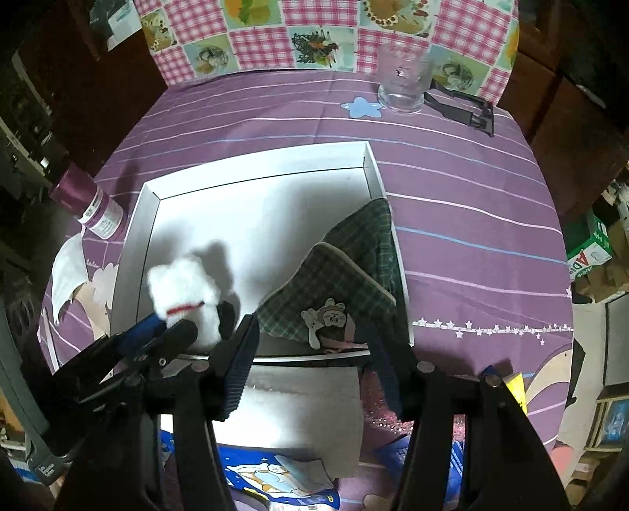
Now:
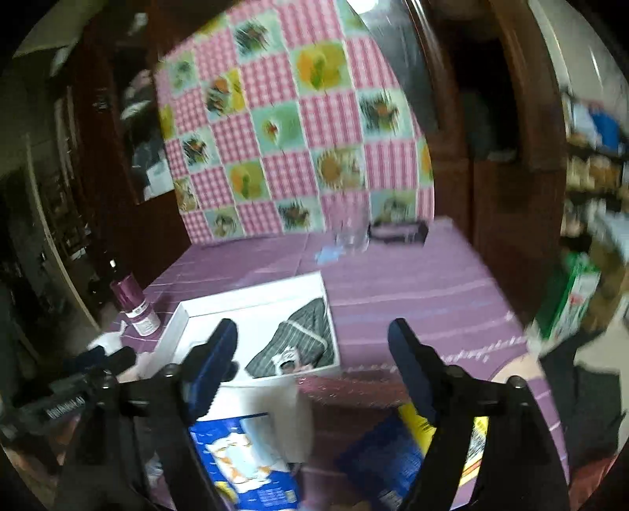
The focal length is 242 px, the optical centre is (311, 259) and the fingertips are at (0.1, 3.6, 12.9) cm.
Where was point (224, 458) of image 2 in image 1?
[253, 478]
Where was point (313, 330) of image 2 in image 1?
[377, 276]
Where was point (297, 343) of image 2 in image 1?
[348, 296]
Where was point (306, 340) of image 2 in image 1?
[365, 295]
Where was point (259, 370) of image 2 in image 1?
[278, 327]
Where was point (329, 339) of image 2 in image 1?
[401, 291]
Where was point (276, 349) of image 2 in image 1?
[308, 299]
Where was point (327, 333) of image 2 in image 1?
[398, 281]
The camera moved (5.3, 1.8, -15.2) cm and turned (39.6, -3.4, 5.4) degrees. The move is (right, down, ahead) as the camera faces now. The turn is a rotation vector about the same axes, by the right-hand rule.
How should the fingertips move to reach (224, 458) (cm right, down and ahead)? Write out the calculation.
In image 1: (253, 478)
Lens distortion: too large to triangulate
Depth ≈ 13.9 cm
Right of the camera ≈ -7.2 cm
Down from the camera ≈ 16.5 cm
Offset = (right, down, depth) − fingertips = (-7.2, 16.5, 13.9) − (0.1, 3.6, 12.9) = (-7.3, 12.9, 1.0) cm
Between the fingers? no
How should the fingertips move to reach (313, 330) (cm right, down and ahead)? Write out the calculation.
In image 1: (377, 276)
Lens distortion: small
With the camera's turn undone = (377, 276) rotated by (-39.6, 3.4, -5.4) degrees = (433, 481)
Parallax in y = 481 − 330 = 151 px
Pixels from centre = 481 − 259 = 222 px
Depth = (focal length × move down − pixels from centre × move ahead) ÷ parallax = (242 × 1.8 − 222 × (-15.2)) ÷ 151 = (435.6 − (-3374.4)) ÷ 151 = 3810 ÷ 151 = 25.2 cm
Right of the camera ≈ 0.2 cm
Down from the camera ≈ 7.7 cm
Offset = (right, down, depth) − fingertips = (0.2, 7.7, 25.2) − (0.1, 3.6, 12.9) = (0.1, 4.1, 12.3) cm
Between the fingers? no
